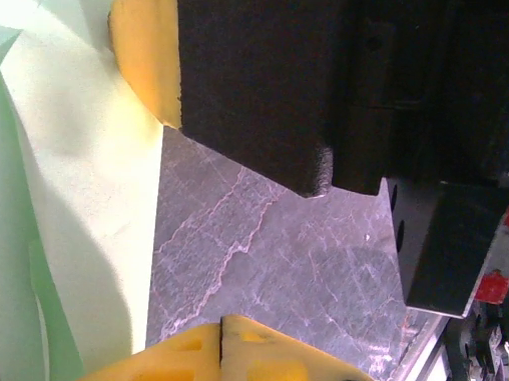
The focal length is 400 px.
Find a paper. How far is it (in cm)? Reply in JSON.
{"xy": [90, 139], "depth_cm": 10.1}
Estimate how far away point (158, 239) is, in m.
0.115
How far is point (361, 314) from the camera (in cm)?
19.3
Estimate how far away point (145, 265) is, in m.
0.108
